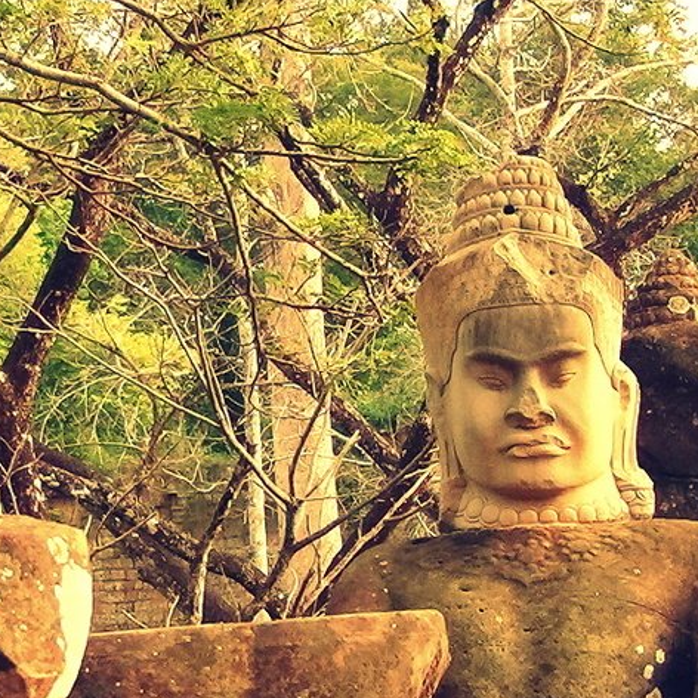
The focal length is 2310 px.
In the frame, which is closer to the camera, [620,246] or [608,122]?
[620,246]

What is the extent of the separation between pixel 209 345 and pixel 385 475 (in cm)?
195

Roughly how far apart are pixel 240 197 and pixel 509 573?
3454 millimetres

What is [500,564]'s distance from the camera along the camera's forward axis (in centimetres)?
554

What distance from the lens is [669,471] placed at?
284 inches

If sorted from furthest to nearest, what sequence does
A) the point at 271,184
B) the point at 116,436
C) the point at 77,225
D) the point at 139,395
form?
the point at 116,436 > the point at 139,395 > the point at 271,184 > the point at 77,225

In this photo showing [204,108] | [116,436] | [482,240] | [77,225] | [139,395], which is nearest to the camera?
[482,240]

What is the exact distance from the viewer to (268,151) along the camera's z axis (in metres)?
6.32

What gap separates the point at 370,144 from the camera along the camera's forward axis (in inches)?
293

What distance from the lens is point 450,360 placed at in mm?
5830

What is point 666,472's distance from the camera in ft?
23.7

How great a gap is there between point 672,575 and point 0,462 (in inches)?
169

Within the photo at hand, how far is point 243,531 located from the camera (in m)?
18.8

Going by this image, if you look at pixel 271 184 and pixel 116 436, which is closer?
pixel 271 184

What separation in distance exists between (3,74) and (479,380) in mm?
4225

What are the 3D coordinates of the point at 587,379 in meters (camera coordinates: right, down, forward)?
(0.59, 0.08, 5.78)

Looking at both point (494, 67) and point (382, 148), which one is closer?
point (382, 148)

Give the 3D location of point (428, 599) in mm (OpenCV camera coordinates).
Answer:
(188, 595, 5485)

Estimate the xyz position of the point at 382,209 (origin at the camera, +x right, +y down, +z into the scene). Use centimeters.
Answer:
(15, -62, 1033)

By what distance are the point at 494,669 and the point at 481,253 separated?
3.53ft

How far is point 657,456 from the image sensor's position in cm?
721

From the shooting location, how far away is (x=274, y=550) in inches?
576

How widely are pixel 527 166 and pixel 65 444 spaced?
35.4 ft
